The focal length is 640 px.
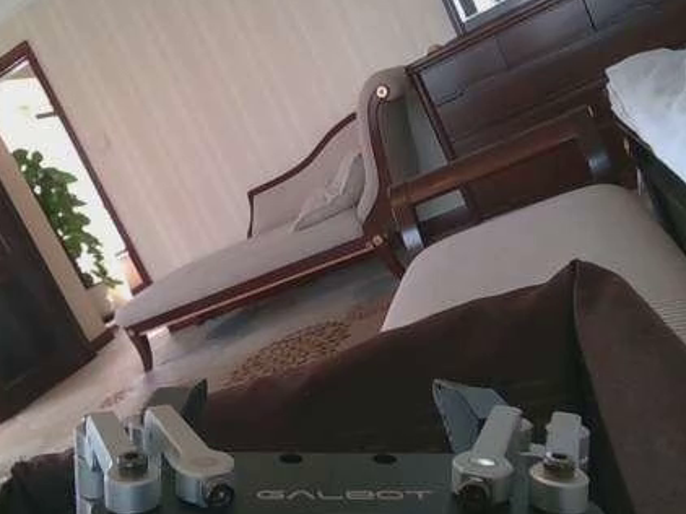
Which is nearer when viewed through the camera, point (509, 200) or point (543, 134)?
point (543, 134)

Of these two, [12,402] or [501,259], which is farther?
[12,402]

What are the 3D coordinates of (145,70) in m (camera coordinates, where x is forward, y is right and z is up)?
(3.551, -1.132, 1.066)

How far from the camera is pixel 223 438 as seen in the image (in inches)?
15.00

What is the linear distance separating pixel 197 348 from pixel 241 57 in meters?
1.585

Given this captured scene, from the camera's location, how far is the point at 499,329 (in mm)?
331

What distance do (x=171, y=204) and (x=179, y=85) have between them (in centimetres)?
70.1

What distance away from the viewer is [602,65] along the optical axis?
8.616 feet

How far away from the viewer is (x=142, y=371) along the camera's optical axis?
3355 millimetres

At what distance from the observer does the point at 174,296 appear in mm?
3148

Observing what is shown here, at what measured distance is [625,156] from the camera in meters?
1.423

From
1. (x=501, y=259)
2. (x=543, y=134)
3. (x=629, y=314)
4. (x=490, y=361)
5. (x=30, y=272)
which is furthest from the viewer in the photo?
(x=30, y=272)

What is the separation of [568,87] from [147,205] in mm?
2424

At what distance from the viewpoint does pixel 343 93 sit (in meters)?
3.357

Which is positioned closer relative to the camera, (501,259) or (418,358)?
(418,358)

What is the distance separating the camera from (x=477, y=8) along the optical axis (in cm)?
306.6

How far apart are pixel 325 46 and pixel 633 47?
145.1 cm

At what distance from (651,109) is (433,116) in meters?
2.052

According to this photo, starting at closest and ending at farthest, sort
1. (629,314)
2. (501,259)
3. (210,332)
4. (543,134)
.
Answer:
(629,314), (501,259), (543,134), (210,332)

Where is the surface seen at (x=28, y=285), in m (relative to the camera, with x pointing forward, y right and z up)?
(4.006, -2.060, -0.188)

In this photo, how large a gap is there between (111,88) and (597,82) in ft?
8.509

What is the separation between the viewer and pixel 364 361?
1.171 ft

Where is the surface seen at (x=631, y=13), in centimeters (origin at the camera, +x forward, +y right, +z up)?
(255.3, 111.8, 94.8)
